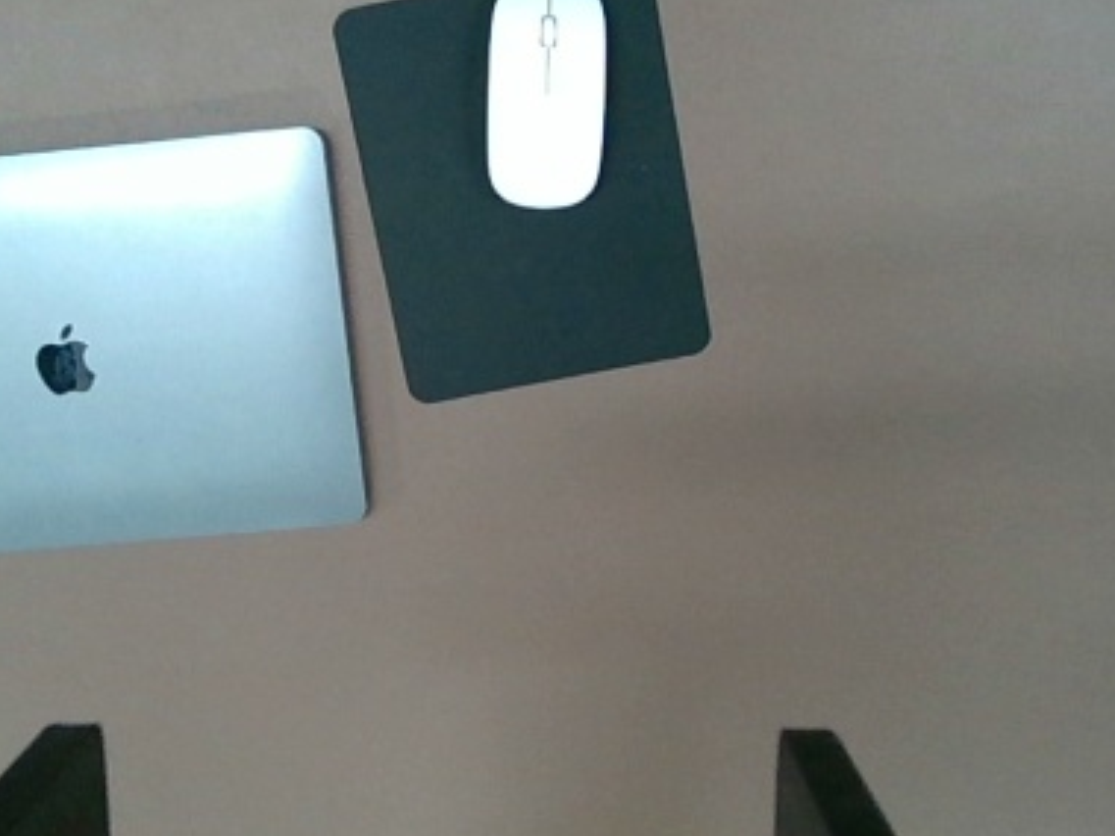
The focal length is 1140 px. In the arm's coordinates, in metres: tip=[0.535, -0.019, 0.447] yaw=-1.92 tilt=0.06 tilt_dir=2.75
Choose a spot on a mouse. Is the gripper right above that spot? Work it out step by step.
Mouse: at (545, 110)
Spot straight below the gripper: (496, 344)
Error right in the picture ≈ 0.027 m
Error up in the picture ≈ 0.121 m
Picture right, in the arm's axes = (cos(yaw), sin(yaw)) = (cos(-1.92), sin(-1.92)) = (-0.342, -0.940)
Picture up, in the arm's axes = (-sin(yaw), cos(yaw)) = (0.940, -0.342)
Move = error right * picture right + error up * picture up = 0.027 * (-0.342, -0.940) + 0.121 * (0.940, -0.342) = (0.105, -0.067) m
New position = tip + move = (0.535, -0.019) + (0.105, -0.067) = (0.640, -0.086) m
Length of the move = sqrt(0.105^2 + (-0.067)^2) = 0.125 m
Lined up (within 0.02 m)? 0.125 >= 0.02, so no
